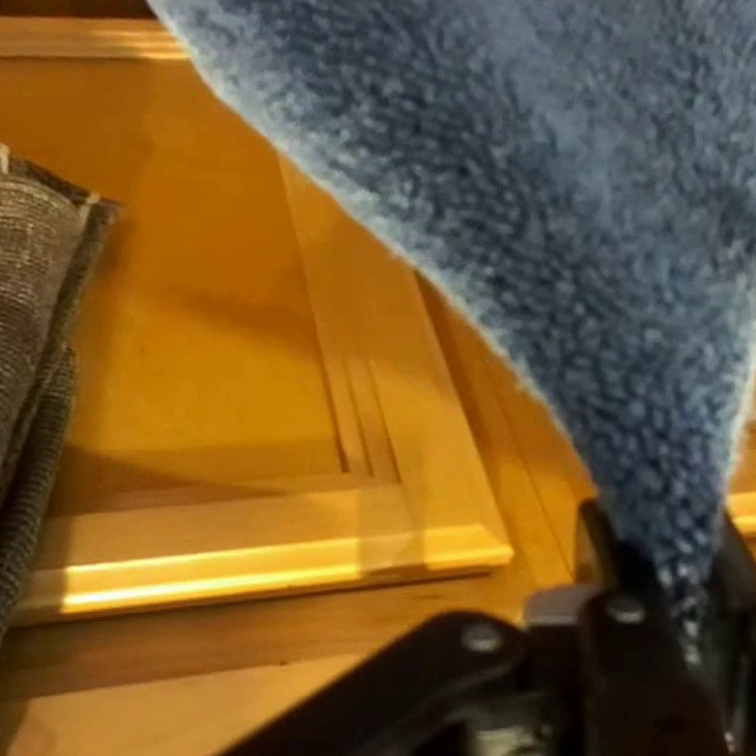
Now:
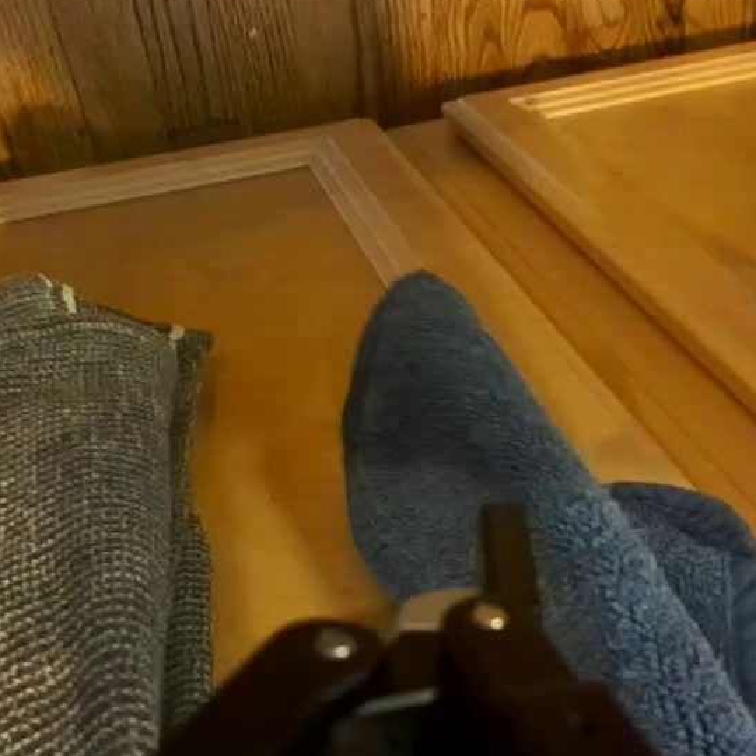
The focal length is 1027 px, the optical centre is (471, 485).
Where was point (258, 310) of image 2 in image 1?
[173, 187]
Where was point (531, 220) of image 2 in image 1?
hidden
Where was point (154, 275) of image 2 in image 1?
[94, 135]
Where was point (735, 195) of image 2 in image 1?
hidden
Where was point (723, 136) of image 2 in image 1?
hidden
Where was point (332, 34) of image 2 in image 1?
out of view
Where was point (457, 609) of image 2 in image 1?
on the gripper
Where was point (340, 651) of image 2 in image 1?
on the gripper
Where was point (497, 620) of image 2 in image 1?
on the gripper
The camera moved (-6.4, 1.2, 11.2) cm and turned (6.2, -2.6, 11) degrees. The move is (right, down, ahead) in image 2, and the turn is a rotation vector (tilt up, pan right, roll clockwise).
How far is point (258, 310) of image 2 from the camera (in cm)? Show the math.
Match in image 1: (173, 187)
Lens distortion: small
With the camera's turn undone = (173, 187) rotated by (-6.2, 2.6, -11) degrees = (190, 362)
Parallax in x = 190 - 258 = -68 px
Pixels from centre = 190 - 471 = -281 px
Depth = (focal length * move right - pixels from centre * move ahead) / parallax = (1027 * (-6.4) - (-281) * 11.2) / (-68) = (-6572.8 - (-3147.2)) / (-68) = -3425.6 / (-68) = 50.4 cm
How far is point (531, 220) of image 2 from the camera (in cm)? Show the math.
Match in image 1: hidden, so can't triangulate
Depth ~ 58.6 cm
